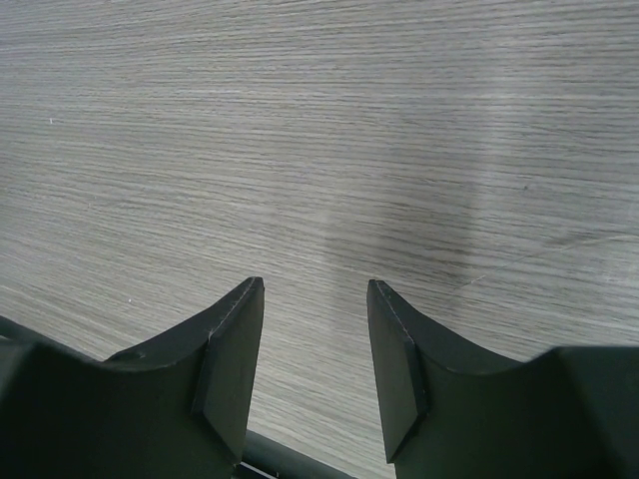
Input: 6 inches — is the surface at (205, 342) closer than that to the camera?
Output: Yes
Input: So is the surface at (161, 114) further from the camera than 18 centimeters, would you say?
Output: Yes
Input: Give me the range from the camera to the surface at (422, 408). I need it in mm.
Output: About 70 millimeters from the camera.
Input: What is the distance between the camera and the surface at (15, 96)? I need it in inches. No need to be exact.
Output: About 12 inches.
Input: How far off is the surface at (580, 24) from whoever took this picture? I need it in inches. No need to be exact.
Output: The depth is 6 inches.
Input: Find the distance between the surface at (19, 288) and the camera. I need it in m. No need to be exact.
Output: 0.33 meters, roughly.
